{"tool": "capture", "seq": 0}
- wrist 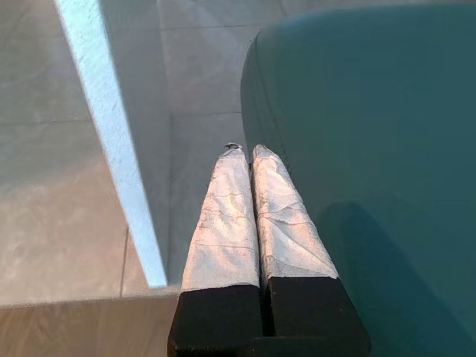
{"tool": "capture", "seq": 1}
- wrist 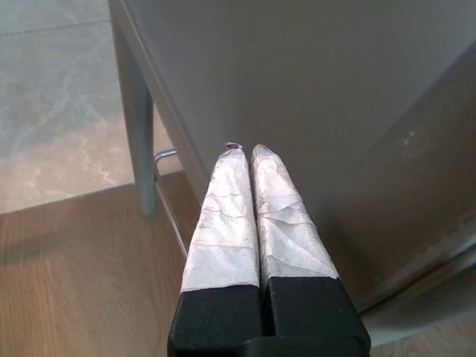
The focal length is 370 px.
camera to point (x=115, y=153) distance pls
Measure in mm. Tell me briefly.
Looks like 900 millimetres.
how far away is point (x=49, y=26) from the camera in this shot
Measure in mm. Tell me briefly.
Depth: 1101 millimetres.
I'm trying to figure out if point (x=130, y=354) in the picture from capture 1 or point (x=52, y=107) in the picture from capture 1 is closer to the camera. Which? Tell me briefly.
That's point (x=130, y=354) in the picture from capture 1.
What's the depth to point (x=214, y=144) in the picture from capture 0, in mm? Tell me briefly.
Approximately 1104 millimetres.
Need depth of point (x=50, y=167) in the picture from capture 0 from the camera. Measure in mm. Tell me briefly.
It's about 1021 millimetres away.
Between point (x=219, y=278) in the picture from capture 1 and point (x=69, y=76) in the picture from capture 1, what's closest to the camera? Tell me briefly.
Point (x=219, y=278) in the picture from capture 1, it seems.
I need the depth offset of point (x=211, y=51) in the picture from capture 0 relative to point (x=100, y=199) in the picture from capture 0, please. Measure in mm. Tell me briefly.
Roughly 523 millimetres farther from the camera.
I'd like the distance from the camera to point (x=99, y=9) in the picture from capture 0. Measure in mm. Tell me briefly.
Around 352 millimetres.
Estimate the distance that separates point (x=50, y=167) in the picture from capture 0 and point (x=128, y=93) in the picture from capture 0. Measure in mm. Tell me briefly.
Just about 677 millimetres.
